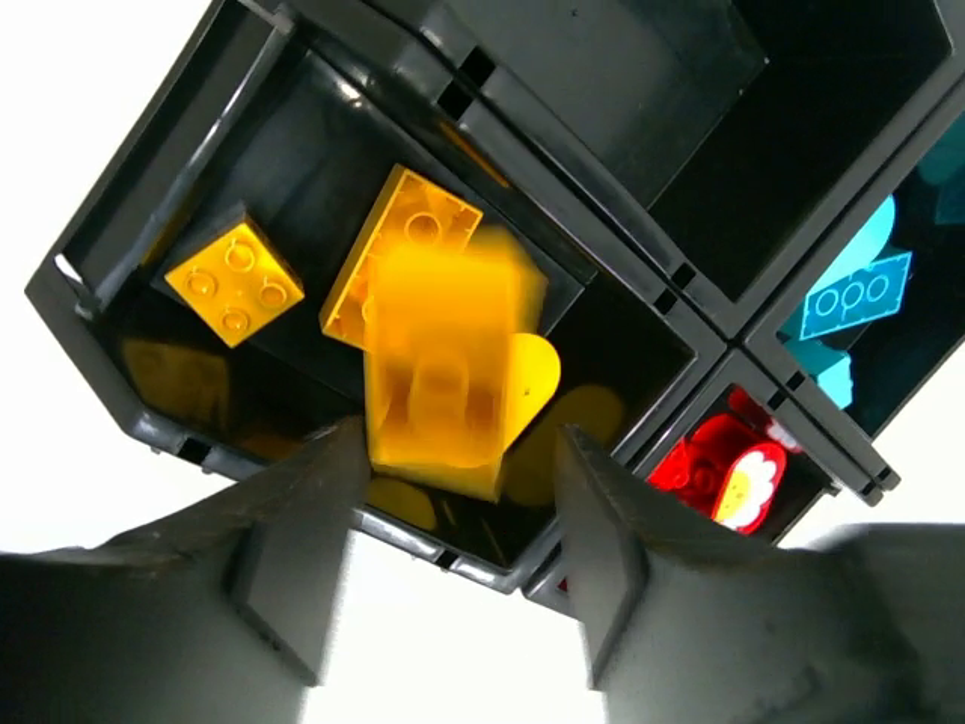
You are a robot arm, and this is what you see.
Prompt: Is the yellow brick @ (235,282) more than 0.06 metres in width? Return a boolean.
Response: false

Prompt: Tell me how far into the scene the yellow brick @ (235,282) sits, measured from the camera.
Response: 0.197 metres

